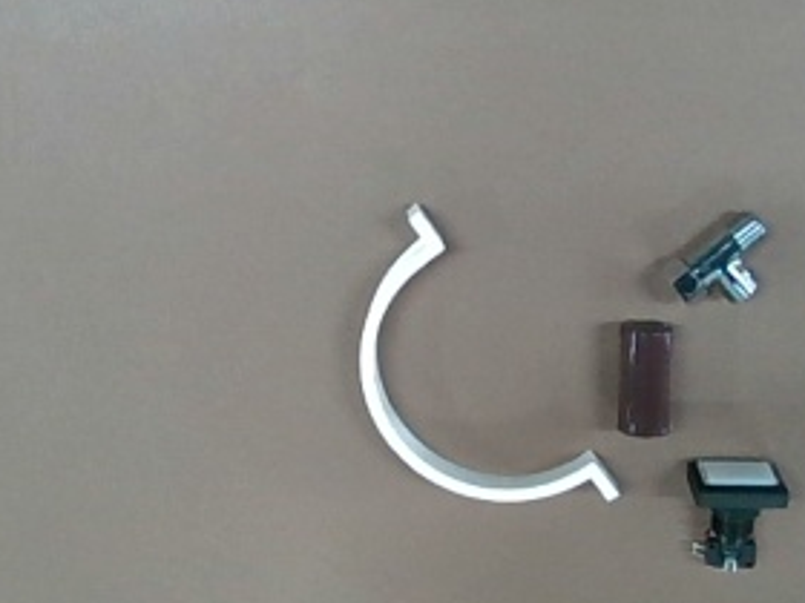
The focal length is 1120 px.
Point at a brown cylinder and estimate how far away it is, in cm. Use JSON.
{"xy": [648, 343], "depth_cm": 60.9}
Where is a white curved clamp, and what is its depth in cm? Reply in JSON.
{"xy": [455, 478], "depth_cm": 63.9}
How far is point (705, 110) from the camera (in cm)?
61.1
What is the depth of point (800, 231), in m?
0.618
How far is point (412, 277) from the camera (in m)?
0.639
